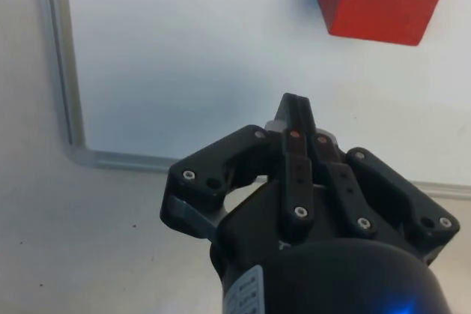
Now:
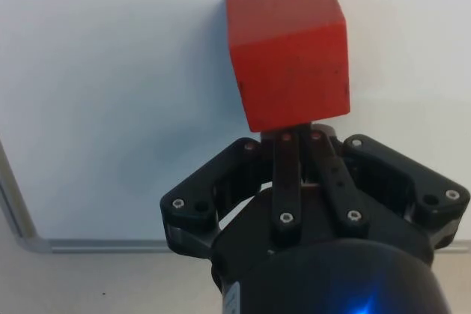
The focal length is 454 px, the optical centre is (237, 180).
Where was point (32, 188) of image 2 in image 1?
[92, 88]
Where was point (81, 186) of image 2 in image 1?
[142, 90]
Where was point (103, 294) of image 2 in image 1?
[134, 226]
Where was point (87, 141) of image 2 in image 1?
[160, 36]
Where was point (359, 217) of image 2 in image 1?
moved
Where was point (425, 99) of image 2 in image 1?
out of view
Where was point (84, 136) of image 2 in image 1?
[157, 29]
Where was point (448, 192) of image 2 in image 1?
moved
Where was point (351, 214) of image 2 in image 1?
moved
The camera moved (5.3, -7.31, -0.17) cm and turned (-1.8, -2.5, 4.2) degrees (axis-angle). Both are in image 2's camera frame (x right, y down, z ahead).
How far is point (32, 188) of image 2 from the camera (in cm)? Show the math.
Match in image 1: (92, 88)
Lens distortion: small
Corrected for the turn = (92, 88) rotated by (1.8, 2.5, -4.2) degrees = (106, 84)
Shift in y = 84 - 188 = -104 px
Pixels from centre = 84 - 180 = -96 px
Depth = (focal length * move down - pixels from centre * move ahead) / shift = (454 * (-7.31) - (-96) * (-0.17)) / (-104) = (-3318.74 - 16.32) / (-104) = -3335.06 / (-104) = 32.1 cm
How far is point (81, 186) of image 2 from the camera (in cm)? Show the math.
Match in image 1: (142, 90)
Lens distortion: small
Corrected for the turn = (142, 90) rotated by (1.8, 2.5, -4.2) degrees = (155, 82)
Shift in y = 82 - 186 = -104 px
Pixels from centre = 82 - 180 = -98 px
Depth = (focal length * move down - pixels from centre * move ahead) / shift = (454 * (-7.31) - (-98) * (-0.17)) / (-104) = (-3318.74 - 16.66) / (-104) = -3335.4 / (-104) = 32.1 cm
